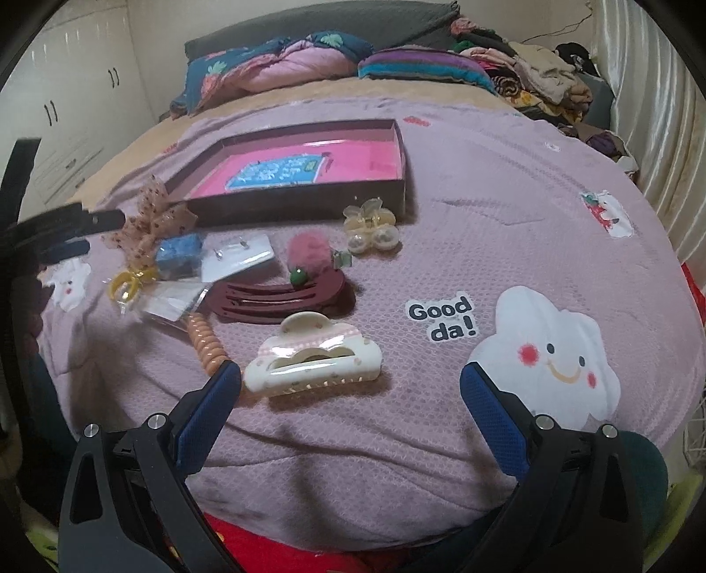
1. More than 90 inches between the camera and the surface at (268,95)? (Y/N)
N.
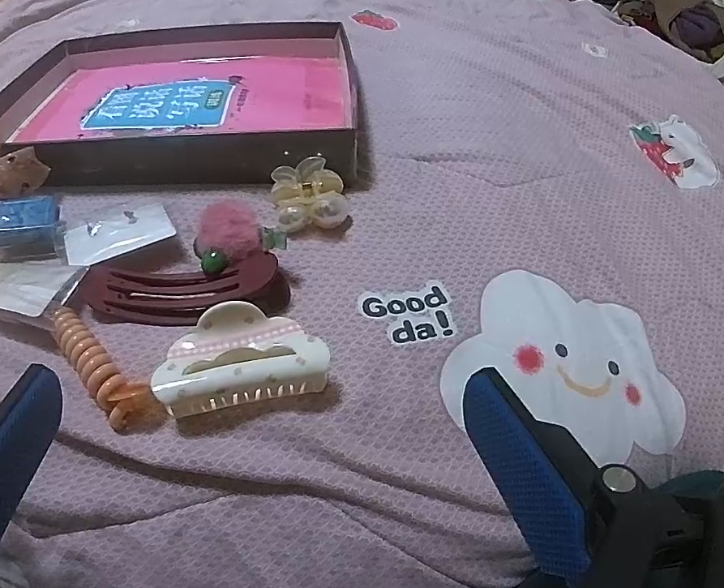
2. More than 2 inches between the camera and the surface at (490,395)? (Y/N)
Y.
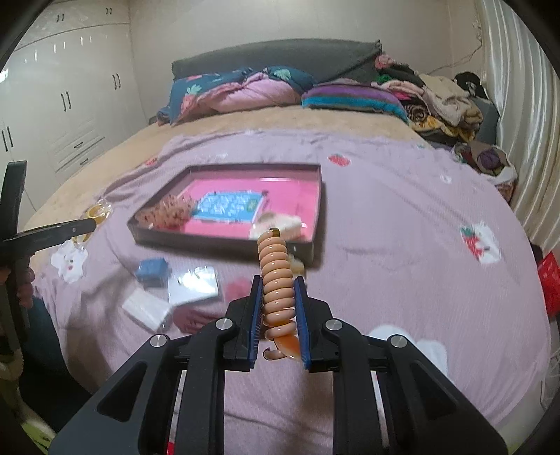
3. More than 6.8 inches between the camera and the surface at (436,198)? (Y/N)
Y.
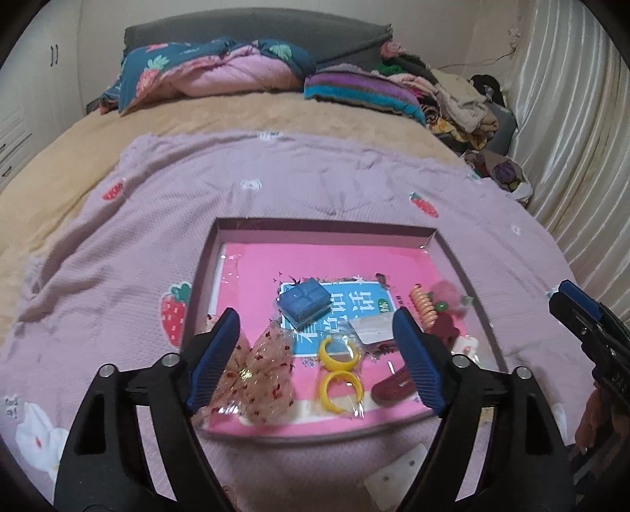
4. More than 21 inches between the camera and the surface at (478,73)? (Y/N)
Y.
